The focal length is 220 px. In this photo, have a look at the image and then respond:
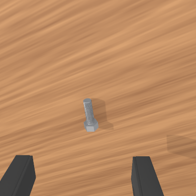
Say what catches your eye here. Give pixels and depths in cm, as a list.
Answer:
- bolt [90,116]: 16.1 cm

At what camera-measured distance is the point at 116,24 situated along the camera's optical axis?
13.0 cm

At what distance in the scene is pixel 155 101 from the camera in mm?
156

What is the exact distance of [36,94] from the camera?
163mm

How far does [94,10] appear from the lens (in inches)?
4.98

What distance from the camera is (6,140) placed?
19.3 centimetres

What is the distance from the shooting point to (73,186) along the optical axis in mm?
221

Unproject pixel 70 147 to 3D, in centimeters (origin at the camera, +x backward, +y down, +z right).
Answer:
(-19.1, 4.2, -2.3)

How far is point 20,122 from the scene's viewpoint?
18.1cm

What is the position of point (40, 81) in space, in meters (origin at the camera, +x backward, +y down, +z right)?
(-0.157, -0.011, -0.040)

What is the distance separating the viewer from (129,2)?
122 millimetres
